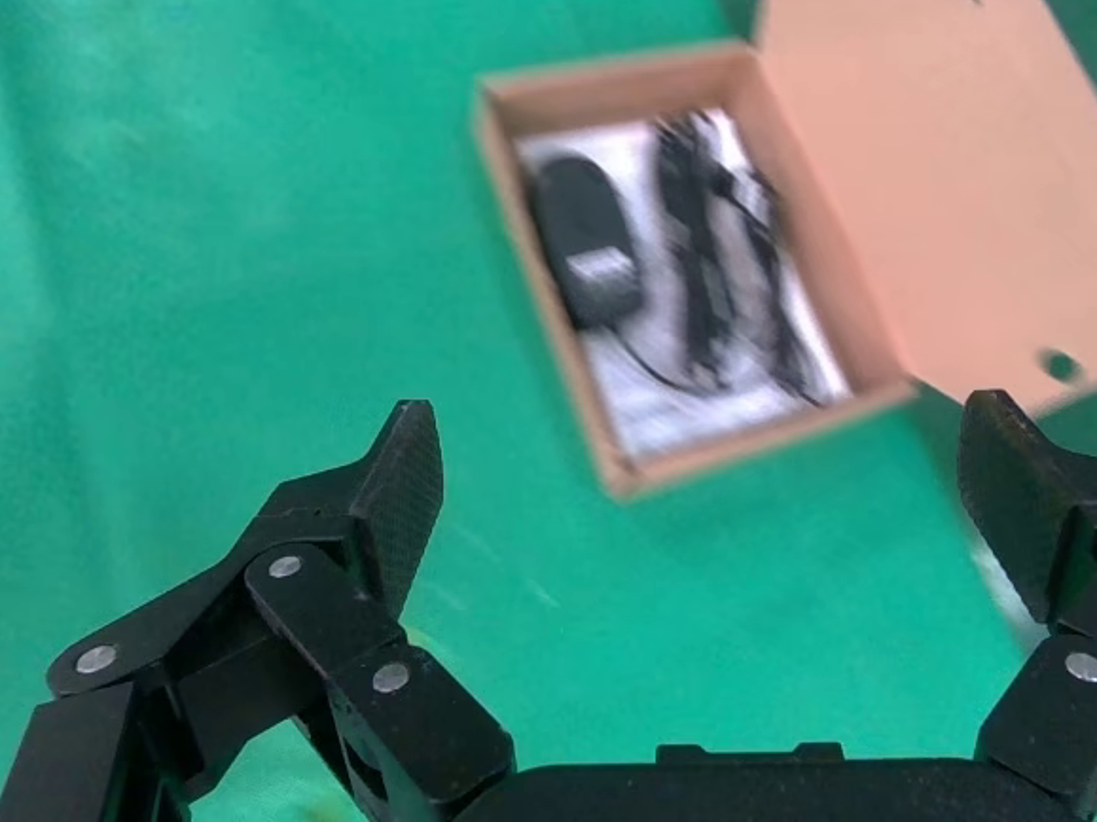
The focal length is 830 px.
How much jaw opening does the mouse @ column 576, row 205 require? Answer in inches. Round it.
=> 2 inches
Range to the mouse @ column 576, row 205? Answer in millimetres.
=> 479 millimetres
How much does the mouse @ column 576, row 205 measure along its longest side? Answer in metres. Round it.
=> 0.10 metres
